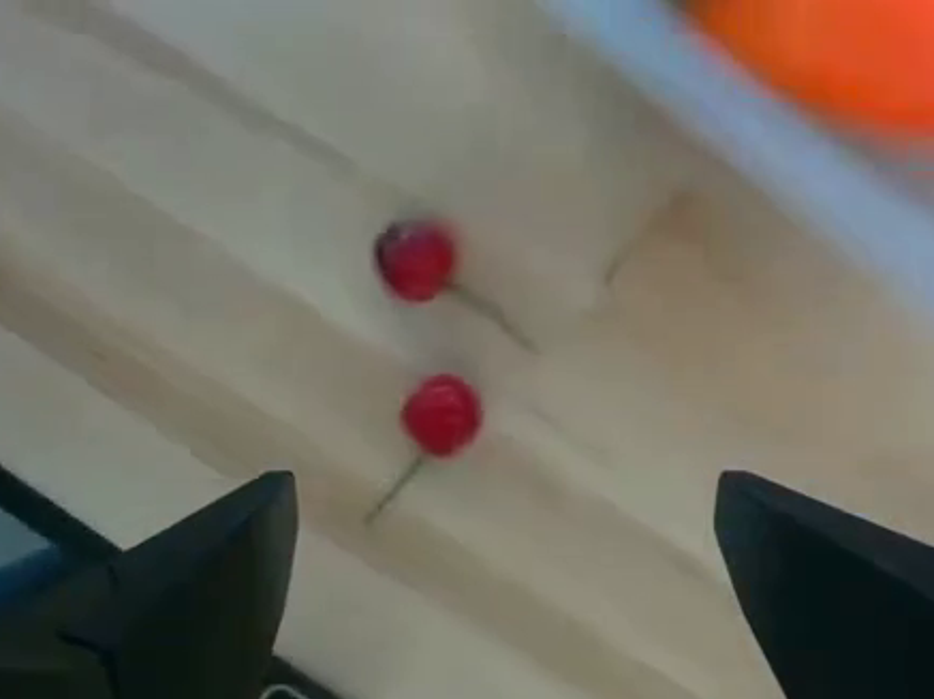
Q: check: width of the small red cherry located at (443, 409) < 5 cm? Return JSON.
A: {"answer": true}
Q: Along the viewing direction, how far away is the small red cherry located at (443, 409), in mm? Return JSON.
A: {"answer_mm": 206}
